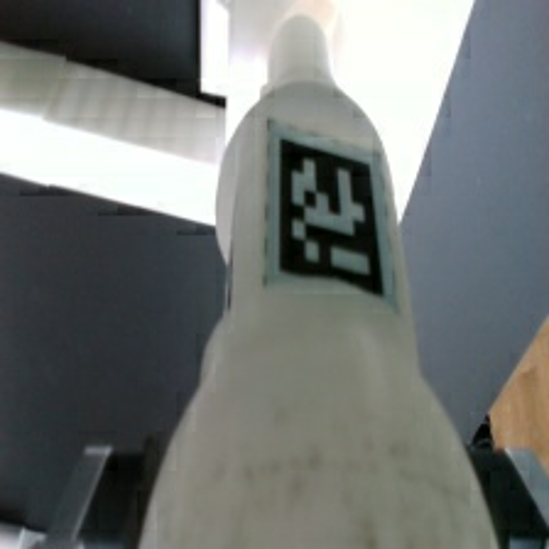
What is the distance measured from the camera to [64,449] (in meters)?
0.33

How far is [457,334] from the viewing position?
0.28 metres

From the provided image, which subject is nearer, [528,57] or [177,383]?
[528,57]

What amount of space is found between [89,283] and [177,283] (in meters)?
0.06

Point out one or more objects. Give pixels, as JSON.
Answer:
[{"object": "bulb", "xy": [307, 344]}]

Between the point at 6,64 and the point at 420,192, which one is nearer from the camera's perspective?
the point at 6,64

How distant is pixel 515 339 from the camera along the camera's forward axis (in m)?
0.29

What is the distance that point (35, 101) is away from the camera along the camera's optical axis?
173 mm

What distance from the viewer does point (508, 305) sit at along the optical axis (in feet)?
0.90

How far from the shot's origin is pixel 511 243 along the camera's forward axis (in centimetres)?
25.0

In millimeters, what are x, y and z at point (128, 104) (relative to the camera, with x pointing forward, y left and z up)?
(186, 72, 45)

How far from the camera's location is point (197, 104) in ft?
0.65

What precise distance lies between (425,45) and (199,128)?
0.342 ft

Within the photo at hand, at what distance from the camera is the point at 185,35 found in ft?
0.61

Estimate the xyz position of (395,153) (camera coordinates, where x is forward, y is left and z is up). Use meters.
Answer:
(0.183, -0.055, 0.031)

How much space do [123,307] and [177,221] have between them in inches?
2.35

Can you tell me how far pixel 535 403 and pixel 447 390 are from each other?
1361 millimetres
